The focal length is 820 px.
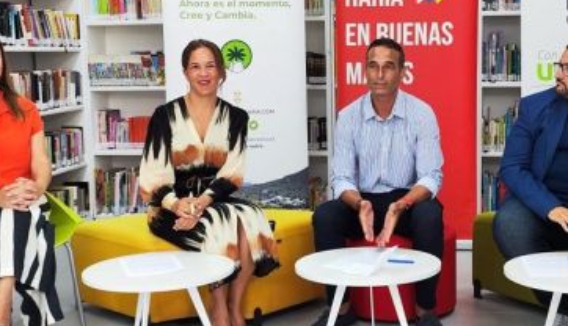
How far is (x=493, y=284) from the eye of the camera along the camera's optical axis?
12.9 feet

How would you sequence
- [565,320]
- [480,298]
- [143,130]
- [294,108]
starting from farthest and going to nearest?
[143,130] → [294,108] → [480,298] → [565,320]

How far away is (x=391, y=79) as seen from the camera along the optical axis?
359cm

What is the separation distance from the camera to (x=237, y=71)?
4.84 metres

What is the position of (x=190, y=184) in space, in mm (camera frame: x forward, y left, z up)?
(3590, 394, -91)

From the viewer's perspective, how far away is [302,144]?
4896 mm

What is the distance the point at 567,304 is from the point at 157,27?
381cm

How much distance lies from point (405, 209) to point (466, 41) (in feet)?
5.01

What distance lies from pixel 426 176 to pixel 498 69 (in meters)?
1.90

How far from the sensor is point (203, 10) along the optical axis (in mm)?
4819

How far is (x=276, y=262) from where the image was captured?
3595 millimetres

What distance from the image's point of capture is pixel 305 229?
153 inches

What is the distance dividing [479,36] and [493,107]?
97cm

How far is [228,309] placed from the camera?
352cm

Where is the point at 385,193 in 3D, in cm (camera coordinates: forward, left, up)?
(366, -46, -14)

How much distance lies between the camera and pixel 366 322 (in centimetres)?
369

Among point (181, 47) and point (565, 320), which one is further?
point (181, 47)

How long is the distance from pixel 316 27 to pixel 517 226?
285 centimetres

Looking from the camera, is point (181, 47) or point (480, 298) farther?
point (181, 47)

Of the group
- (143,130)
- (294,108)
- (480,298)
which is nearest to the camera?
(480,298)

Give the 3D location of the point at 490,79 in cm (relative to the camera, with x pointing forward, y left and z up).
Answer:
(523, -134, 55)

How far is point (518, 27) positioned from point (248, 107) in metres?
1.94

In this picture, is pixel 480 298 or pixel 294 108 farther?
pixel 294 108
